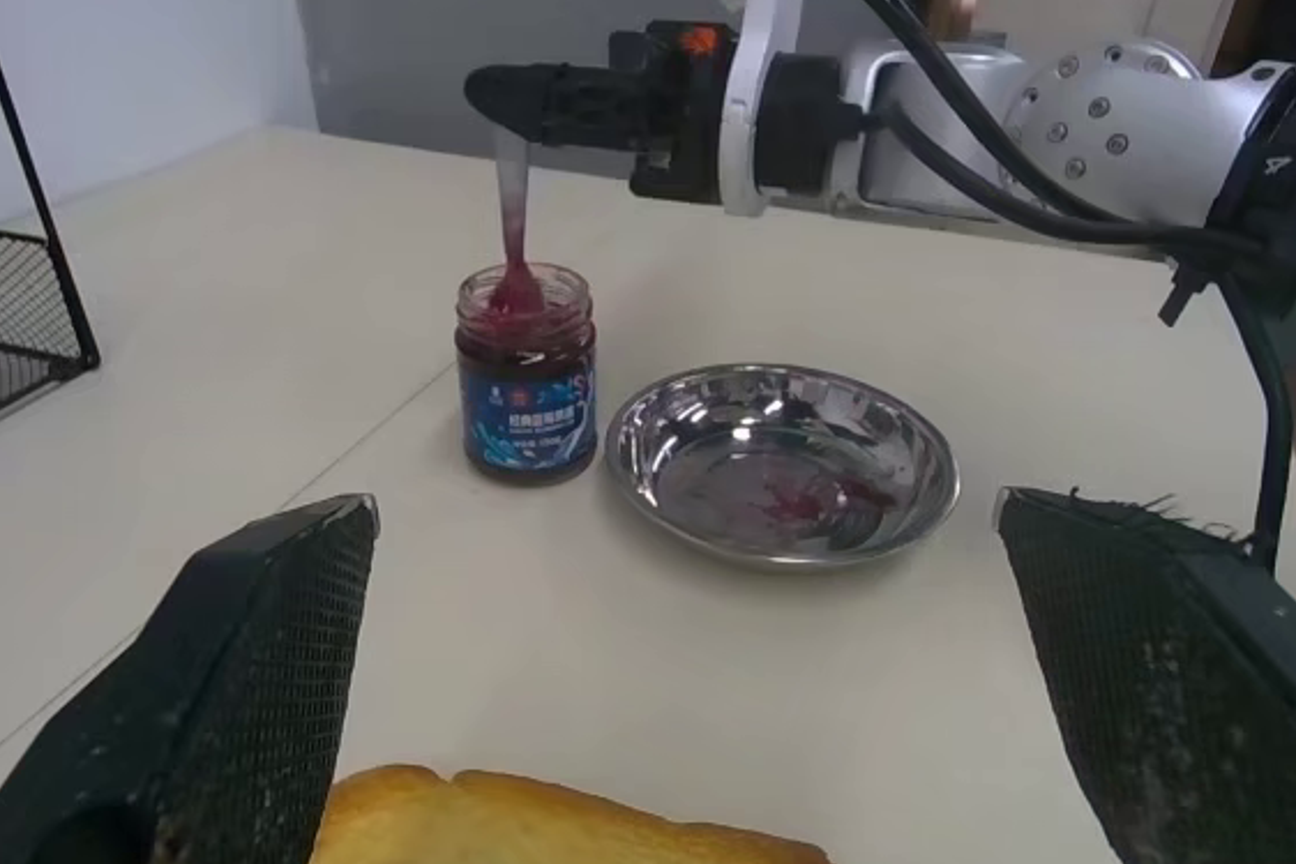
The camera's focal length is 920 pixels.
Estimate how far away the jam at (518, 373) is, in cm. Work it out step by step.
True span ≈ 5.2 cm
Edge pixels: (460, 375), (594, 372)
Apparent span = √((594 − 460)² + (375 − 372)²) = 134 px
Distance = focal length × true span / apparent span = 920 × 5.2 / 134 = 35.7 cm
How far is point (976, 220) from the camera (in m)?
0.28
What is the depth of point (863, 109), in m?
0.27
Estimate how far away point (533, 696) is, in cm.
29.1
